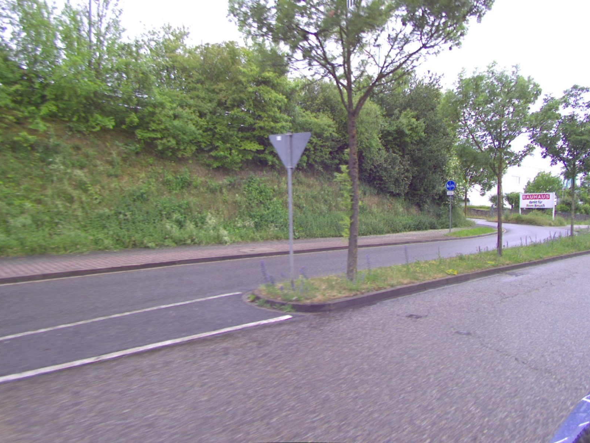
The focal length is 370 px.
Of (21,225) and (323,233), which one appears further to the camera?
(323,233)

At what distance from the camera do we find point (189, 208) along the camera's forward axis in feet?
48.0

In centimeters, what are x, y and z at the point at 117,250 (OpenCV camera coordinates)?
(-534, 83, 1112)

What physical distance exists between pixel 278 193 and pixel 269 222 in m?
2.38

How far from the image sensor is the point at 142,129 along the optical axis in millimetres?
14413

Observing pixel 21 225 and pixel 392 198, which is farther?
pixel 392 198

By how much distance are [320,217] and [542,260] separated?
30.8 ft

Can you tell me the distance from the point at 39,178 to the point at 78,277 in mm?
5481

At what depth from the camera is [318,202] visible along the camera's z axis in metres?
19.6

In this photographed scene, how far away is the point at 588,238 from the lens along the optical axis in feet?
61.3

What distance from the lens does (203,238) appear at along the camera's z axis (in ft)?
44.1

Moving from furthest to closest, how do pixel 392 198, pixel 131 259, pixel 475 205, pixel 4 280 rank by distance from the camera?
1. pixel 475 205
2. pixel 392 198
3. pixel 131 259
4. pixel 4 280

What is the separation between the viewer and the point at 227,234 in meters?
14.3

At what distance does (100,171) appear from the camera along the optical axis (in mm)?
12859

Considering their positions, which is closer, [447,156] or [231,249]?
[231,249]

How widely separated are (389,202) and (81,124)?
1812 centimetres

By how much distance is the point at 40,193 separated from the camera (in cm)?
1128

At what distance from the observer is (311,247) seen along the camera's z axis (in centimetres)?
1310

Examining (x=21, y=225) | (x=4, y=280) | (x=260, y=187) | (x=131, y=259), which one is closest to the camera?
(x=4, y=280)

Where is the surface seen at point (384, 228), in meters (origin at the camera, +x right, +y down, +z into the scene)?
(5.18, 0.38, 20.98)

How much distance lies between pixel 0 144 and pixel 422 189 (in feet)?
75.7

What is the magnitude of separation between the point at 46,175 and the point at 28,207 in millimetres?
1408

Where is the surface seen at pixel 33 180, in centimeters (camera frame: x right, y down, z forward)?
(-800, -120, 1130)
